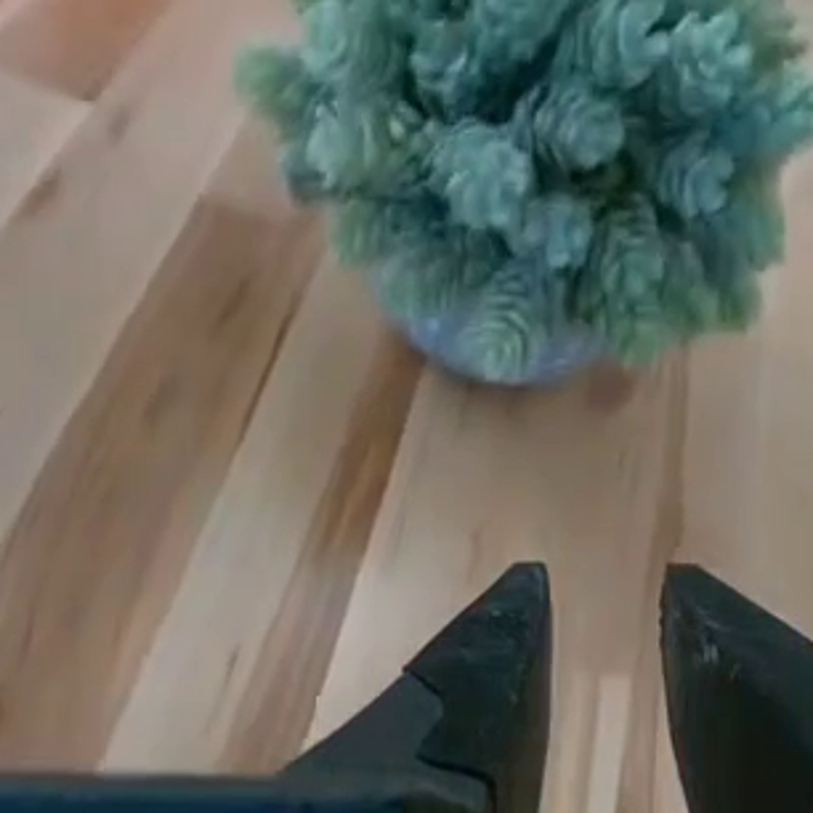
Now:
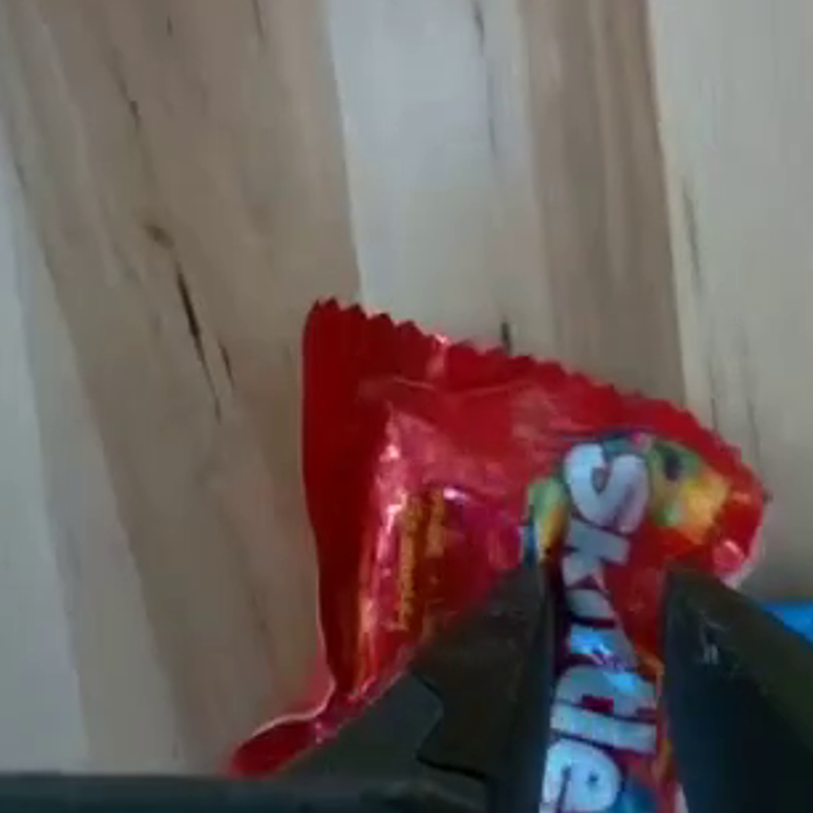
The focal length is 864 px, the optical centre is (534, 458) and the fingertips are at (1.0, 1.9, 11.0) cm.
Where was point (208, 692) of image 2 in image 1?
out of view
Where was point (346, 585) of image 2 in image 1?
out of view
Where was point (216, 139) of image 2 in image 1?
[66, 665]
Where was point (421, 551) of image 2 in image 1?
out of view
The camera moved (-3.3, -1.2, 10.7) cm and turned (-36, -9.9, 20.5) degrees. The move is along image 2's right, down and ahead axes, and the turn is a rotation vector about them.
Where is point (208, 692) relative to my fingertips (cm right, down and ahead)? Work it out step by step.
Same point in image 1: out of view, so can't triangulate
Estimated depth: about 11.6 cm
Right of the camera = (x - centre x) * depth / focal length = (208 - 534) * 11.6 / 864 = -4.4 cm
Down from the camera = (y - centre y) * depth / focal length = (692 - 458) * 11.6 / 864 = 3.1 cm
From the fingertips = (right, down, depth) - fingertips = (-4.4, 3.1, 11.6) - (1.0, 1.9, 11.0) = (-5.4, 1.2, 0.6) cm
Would the fingertips close on that exact spot? no
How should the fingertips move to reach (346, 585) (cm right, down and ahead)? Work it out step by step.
Same point in image 1: out of view, so can't triangulate
Estimated depth: about 10.6 cm
Right of the camera = (x - centre x) * depth / focal length = (346 - 534) * 10.6 / 864 = -2.3 cm
Down from the camera = (y - centre y) * depth / focal length = (585 - 458) * 10.6 / 864 = 1.6 cm
From the fingertips = (right, down, depth) - fingertips = (-2.3, 1.6, 10.6) - (1.0, 1.9, 11.0) = (-3.3, -0.3, -0.4) cm
Would the fingertips close on that exact spot? maybe
